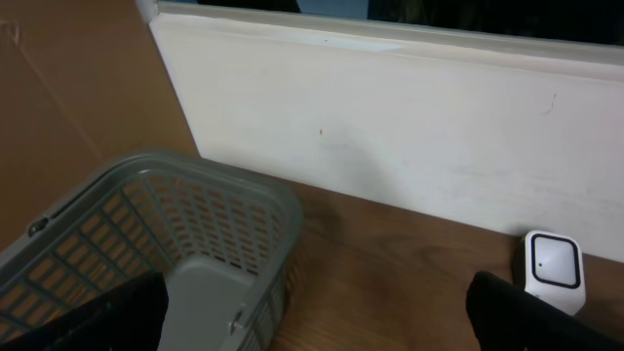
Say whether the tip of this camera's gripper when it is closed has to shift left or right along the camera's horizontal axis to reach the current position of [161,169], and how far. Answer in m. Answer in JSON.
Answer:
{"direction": "left", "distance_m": 0.227}

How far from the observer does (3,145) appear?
0.434 meters

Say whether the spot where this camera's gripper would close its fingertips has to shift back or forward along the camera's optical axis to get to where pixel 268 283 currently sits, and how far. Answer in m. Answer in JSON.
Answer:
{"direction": "forward", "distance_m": 0.223}

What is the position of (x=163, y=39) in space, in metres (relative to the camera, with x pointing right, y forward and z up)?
(-0.302, 0.627, 0.272)

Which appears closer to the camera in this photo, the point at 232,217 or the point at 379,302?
the point at 232,217

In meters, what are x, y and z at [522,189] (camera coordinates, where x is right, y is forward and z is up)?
(0.384, 0.580, -0.026)

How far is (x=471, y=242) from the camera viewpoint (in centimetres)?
65.8

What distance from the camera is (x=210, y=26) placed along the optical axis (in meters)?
0.576

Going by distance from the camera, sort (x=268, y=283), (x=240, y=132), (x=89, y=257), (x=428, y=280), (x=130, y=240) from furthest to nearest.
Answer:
1. (x=240, y=132)
2. (x=428, y=280)
3. (x=130, y=240)
4. (x=89, y=257)
5. (x=268, y=283)

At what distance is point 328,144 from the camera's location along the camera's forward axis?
673 mm

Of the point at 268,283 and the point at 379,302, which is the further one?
the point at 379,302

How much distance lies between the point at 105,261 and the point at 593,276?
851mm

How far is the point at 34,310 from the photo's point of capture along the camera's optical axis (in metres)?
0.382

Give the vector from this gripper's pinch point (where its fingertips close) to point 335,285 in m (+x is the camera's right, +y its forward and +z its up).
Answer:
(0.042, 0.509, -0.175)

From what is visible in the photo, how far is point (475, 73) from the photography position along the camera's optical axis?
469 millimetres

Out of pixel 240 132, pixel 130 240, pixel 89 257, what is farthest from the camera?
pixel 240 132

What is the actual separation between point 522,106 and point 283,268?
428 mm

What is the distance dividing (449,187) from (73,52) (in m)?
0.701

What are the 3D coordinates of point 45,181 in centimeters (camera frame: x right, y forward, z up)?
(-42.5, 49.4, -1.0)

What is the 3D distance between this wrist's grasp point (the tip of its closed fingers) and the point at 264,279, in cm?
24.2

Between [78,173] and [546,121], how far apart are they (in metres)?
0.767

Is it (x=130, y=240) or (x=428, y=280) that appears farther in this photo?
(x=428, y=280)

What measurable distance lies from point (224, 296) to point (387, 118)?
0.440 meters

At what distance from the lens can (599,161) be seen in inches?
19.45

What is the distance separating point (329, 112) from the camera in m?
0.615

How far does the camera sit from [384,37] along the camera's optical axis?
49.1cm

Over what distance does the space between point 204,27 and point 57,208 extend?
385mm
